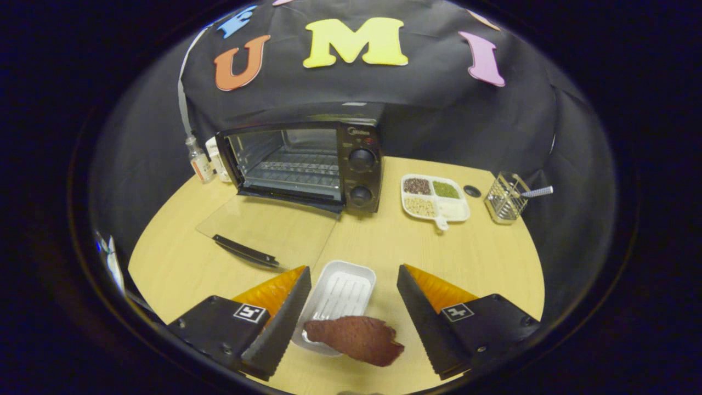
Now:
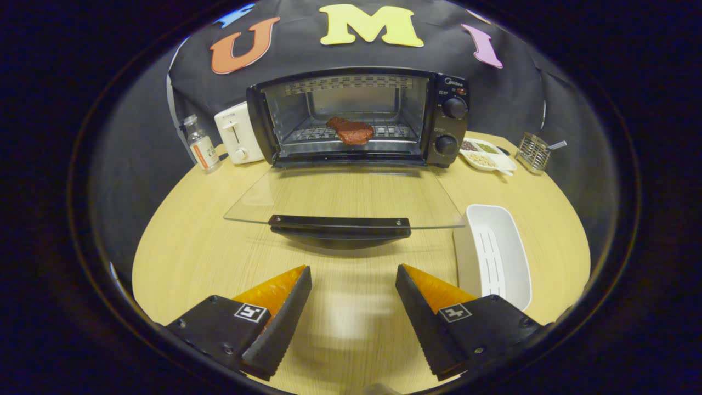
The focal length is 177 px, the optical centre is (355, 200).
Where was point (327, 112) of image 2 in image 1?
[299, 141]
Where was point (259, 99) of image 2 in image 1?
[224, 143]
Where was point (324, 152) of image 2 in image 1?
[272, 188]
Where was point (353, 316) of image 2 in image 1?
hidden
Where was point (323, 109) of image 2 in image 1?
[296, 137]
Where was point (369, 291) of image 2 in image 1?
hidden
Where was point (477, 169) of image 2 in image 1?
[411, 217]
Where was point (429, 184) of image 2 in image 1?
[341, 229]
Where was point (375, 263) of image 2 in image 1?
[262, 278]
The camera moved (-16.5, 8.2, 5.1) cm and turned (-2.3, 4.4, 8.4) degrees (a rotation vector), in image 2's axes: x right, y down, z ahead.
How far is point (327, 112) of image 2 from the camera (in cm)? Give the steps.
In image 1: (299, 141)
Lens distortion: too large to triangulate
Estimated depth ≈ 43.2 cm
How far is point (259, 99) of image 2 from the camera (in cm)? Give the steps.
In image 1: (224, 143)
Lens distortion: too large to triangulate
Estimated depth ≈ 20.4 cm
